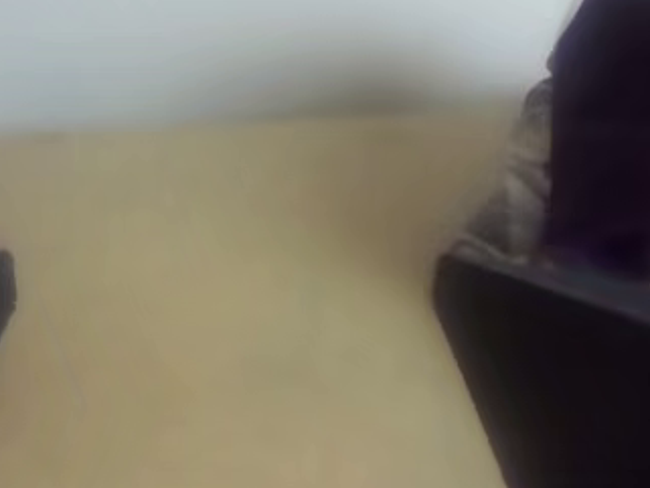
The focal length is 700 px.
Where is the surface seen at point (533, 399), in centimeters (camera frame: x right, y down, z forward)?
(2.7, 2.1, 8.7)

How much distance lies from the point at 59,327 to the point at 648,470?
0.351 m

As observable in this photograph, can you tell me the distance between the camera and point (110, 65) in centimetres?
70.0

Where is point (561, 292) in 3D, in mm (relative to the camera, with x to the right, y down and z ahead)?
(28, 7, 80)

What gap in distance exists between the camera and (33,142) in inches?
23.41

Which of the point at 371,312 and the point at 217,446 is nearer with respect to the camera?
the point at 217,446

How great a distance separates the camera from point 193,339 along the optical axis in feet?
1.160

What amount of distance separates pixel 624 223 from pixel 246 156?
34.0 cm

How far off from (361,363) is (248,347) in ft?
0.190

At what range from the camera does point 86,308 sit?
0.378 m

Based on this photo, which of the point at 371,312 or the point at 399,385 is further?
the point at 371,312

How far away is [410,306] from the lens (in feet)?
1.187

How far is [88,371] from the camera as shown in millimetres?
335

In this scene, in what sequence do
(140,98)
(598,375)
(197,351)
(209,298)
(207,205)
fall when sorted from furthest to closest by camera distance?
(140,98) > (207,205) > (209,298) > (197,351) > (598,375)

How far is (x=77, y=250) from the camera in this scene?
0.433m

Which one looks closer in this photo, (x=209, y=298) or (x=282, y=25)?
(x=209, y=298)

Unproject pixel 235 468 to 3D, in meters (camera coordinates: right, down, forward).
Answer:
(-0.034, 0.095, 0.280)

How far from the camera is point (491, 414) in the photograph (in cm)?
9.9

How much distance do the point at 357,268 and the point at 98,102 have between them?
1.496 feet

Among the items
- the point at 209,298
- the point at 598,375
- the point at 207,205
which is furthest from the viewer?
the point at 207,205

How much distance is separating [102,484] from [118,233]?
21.0 cm

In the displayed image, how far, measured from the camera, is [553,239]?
27.2cm

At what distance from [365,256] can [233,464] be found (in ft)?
0.528
